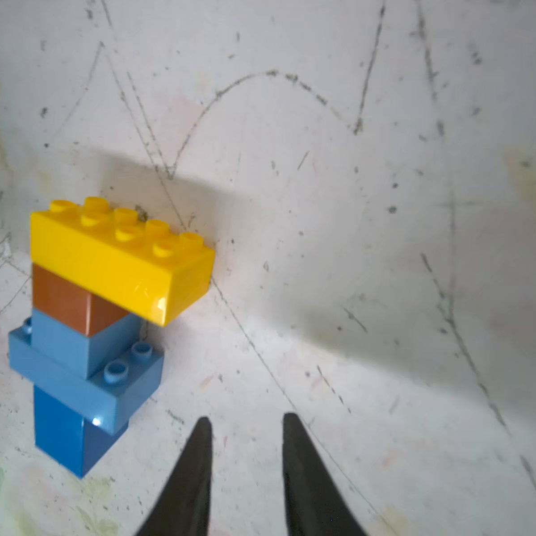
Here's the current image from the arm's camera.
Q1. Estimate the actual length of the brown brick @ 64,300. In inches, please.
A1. 1.4 in.

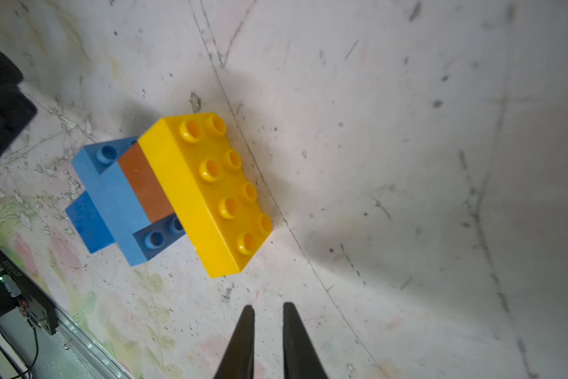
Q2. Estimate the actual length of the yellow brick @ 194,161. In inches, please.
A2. 2.5 in.

